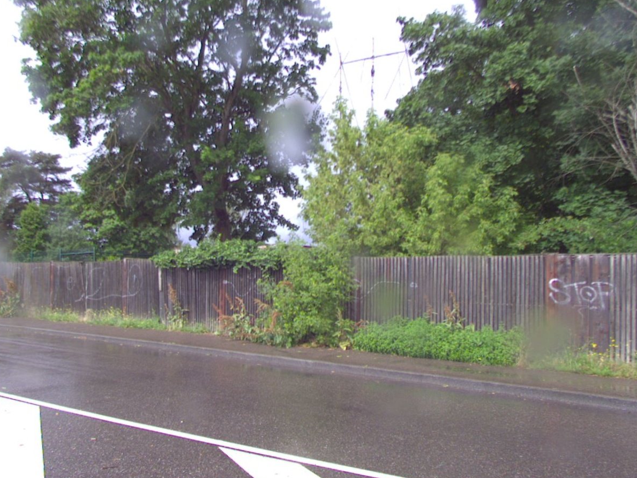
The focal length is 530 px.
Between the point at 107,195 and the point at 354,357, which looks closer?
the point at 354,357

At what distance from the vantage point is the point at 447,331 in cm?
1080

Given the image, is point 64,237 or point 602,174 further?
point 64,237

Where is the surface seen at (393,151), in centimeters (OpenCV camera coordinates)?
(189, -218, 1428)

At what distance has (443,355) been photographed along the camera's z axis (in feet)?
34.9

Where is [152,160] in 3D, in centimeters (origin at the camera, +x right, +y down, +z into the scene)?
(-862, -397, 2703)

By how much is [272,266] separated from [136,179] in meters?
17.7

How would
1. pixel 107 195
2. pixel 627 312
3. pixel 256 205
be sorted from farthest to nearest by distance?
1. pixel 256 205
2. pixel 107 195
3. pixel 627 312

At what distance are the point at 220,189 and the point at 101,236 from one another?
2163 inches

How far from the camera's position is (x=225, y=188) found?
26240 mm

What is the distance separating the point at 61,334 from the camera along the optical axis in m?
13.8

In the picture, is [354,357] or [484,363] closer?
[484,363]

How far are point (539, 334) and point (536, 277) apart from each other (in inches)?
41.1

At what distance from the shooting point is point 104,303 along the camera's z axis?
658 inches

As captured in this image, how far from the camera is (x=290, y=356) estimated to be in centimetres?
1181

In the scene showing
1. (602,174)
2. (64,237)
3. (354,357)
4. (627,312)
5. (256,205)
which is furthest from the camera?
(64,237)

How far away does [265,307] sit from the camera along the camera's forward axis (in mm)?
12010

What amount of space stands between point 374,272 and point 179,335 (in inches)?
214

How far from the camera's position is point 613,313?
33.1 ft

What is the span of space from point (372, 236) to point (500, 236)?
117 inches

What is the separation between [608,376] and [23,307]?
18.6 m

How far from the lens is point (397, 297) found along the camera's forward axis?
39.4 feet

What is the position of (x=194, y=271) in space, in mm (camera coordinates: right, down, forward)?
(-3538, 889, 14837)
